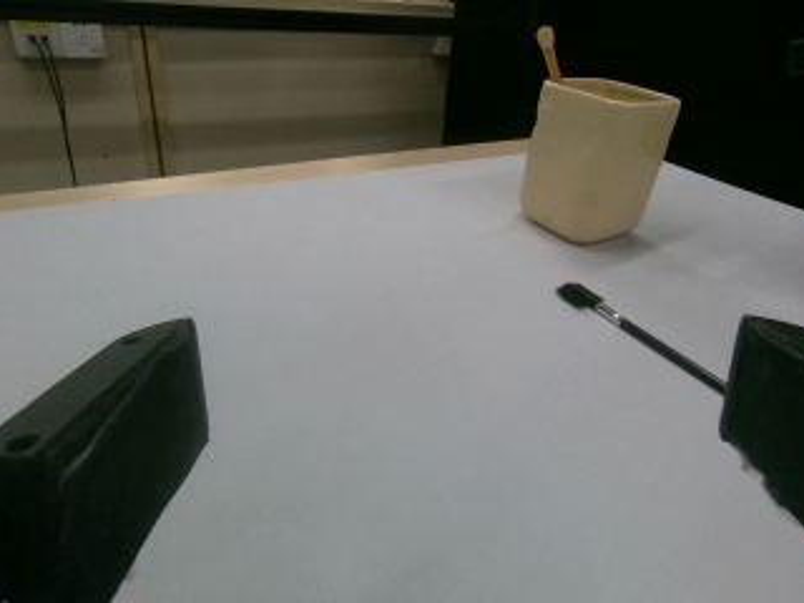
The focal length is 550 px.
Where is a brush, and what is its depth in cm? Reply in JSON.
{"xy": [629, 330], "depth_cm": 32.8}
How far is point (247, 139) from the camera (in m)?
1.588
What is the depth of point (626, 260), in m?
0.417
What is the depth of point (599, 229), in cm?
42.0
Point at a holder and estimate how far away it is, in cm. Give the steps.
Pixel: (596, 157)
Opposite edges: (530, 145), (657, 177)
Size in the image = √((657 − 530)² + (177 − 145)²) = 131 px
Actual size ≈ 10.0 cm
Distance = focal length × actual size ÷ size in the image = 550 × 10.0 ÷ 131 = 42.0 cm
